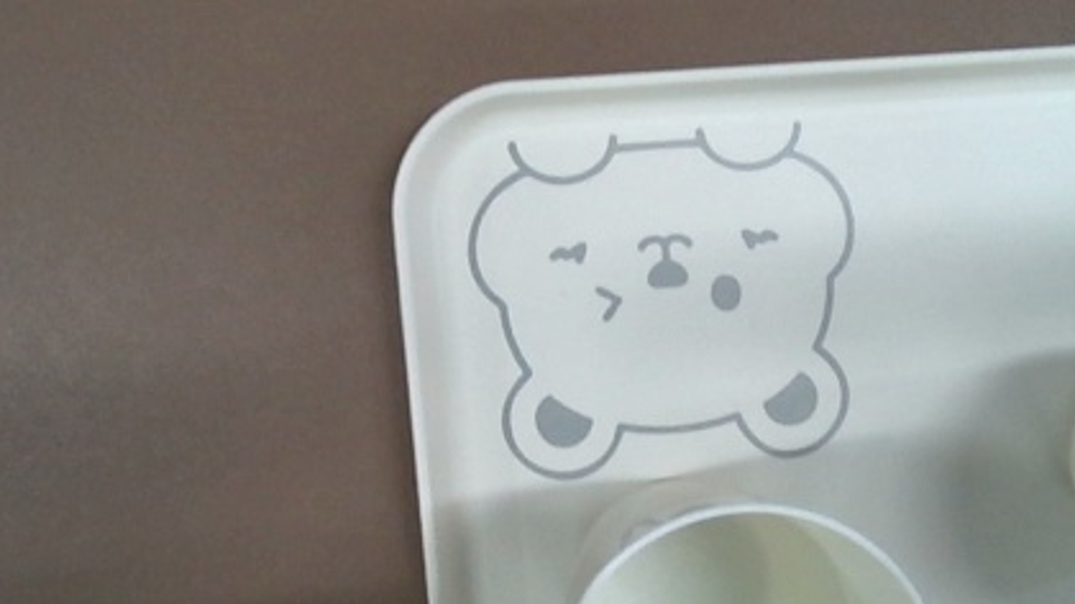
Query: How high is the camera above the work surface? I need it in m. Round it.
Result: 0.27 m
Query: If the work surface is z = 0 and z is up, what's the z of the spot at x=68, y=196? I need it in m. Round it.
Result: 0.00 m
